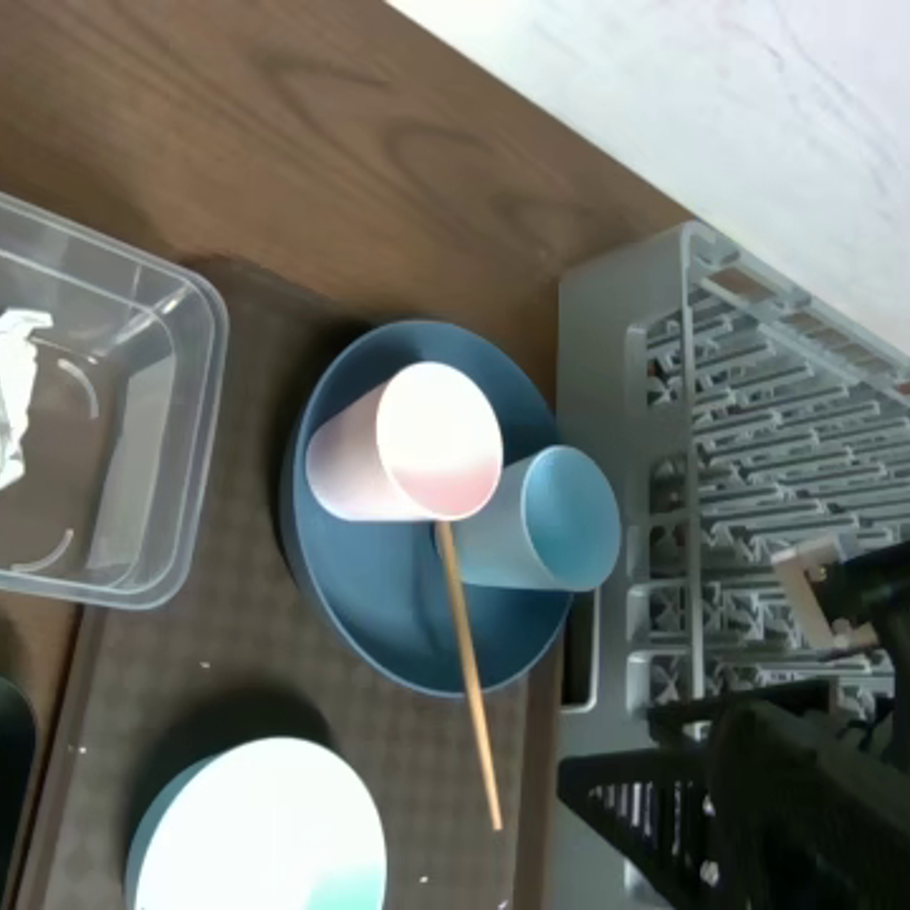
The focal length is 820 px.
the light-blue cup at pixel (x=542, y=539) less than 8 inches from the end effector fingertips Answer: No
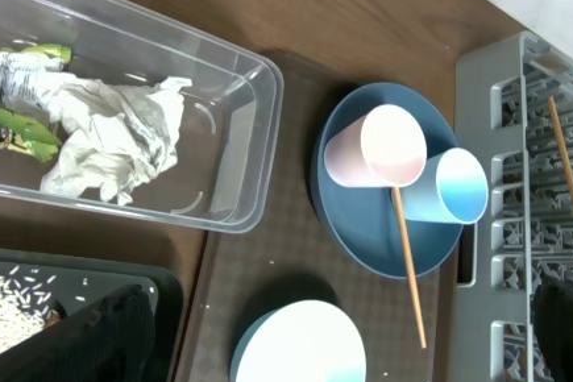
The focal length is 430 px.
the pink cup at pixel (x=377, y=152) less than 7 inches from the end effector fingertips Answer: No
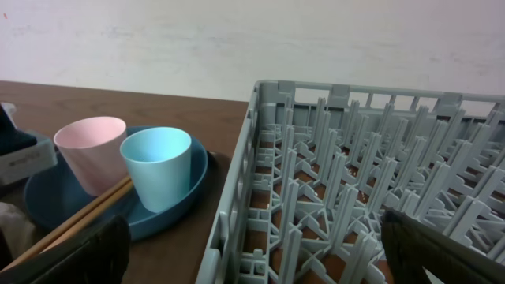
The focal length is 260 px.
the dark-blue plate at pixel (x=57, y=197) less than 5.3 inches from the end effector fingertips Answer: No
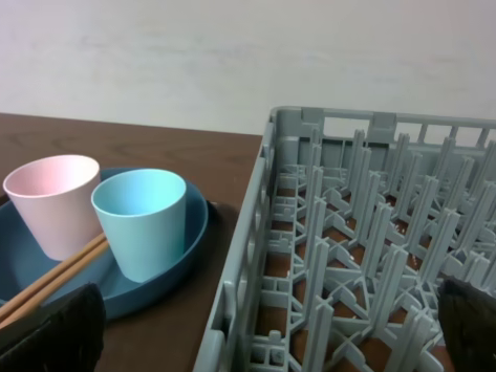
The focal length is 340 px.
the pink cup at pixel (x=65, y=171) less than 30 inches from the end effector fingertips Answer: Yes
